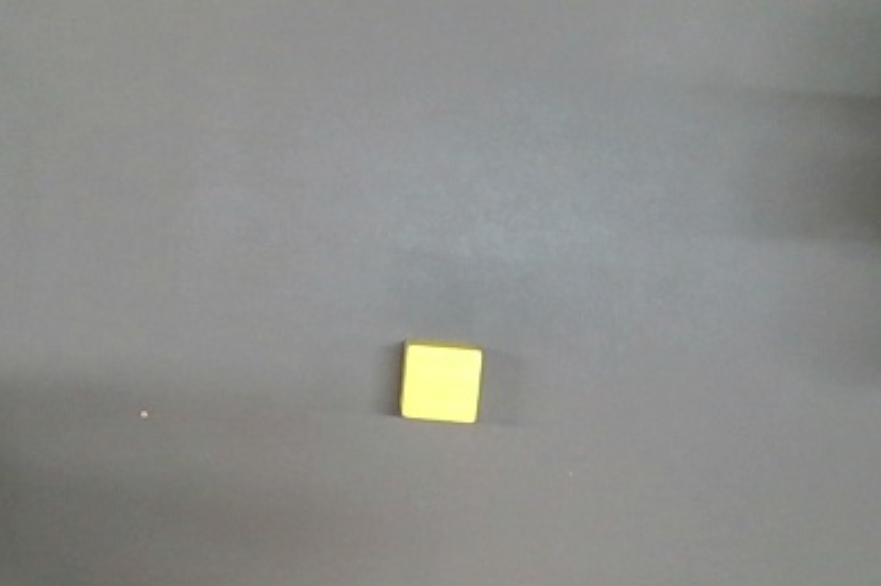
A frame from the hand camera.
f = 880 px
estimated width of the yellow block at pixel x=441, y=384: 2.1 inches
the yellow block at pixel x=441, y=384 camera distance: 23.1 inches
